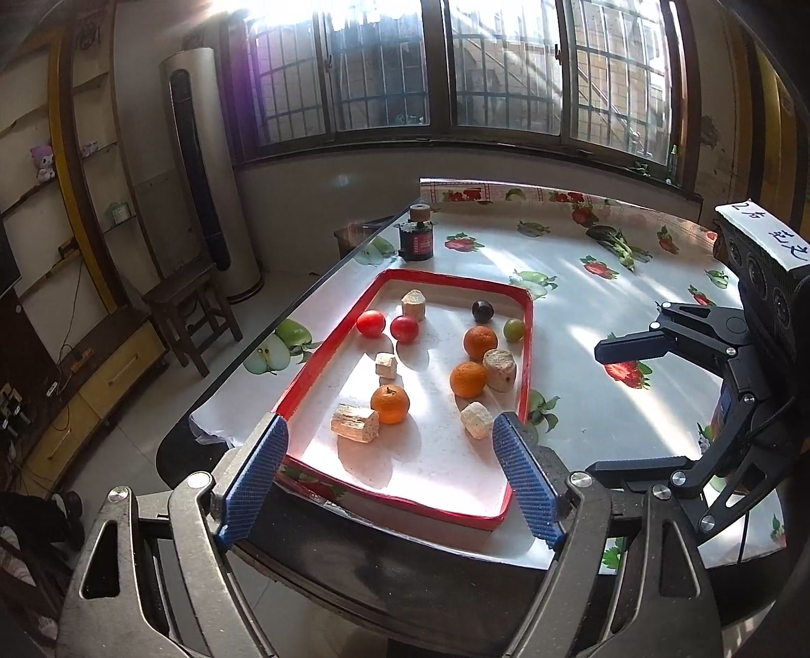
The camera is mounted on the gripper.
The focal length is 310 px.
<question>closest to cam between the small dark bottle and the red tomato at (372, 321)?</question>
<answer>The red tomato.</answer>
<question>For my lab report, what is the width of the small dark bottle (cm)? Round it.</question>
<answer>6 cm.</answer>
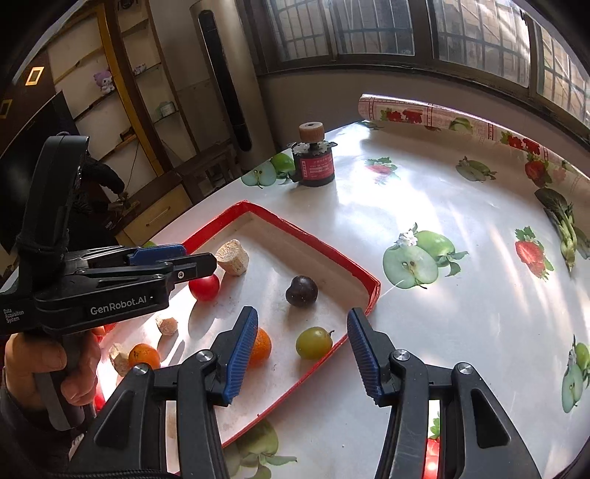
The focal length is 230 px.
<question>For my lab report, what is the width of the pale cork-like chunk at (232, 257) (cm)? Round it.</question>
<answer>3 cm.</answer>
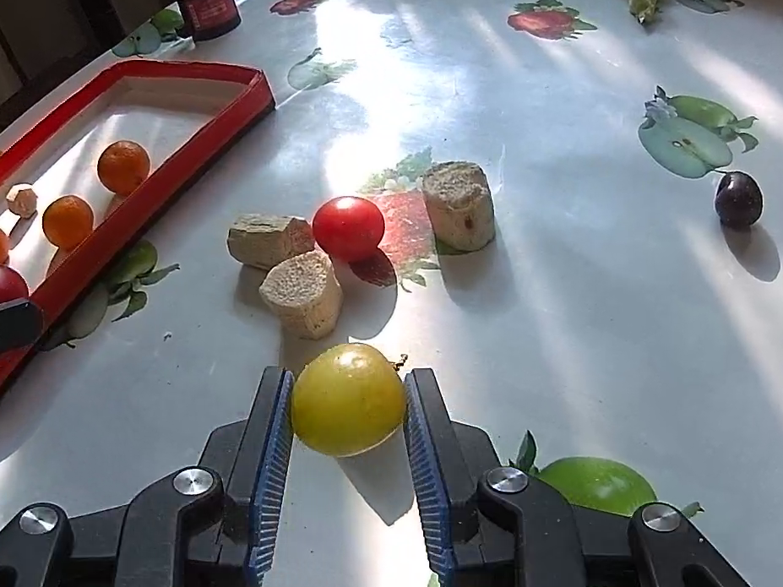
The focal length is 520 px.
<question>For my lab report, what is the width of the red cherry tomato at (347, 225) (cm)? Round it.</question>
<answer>3 cm.</answer>
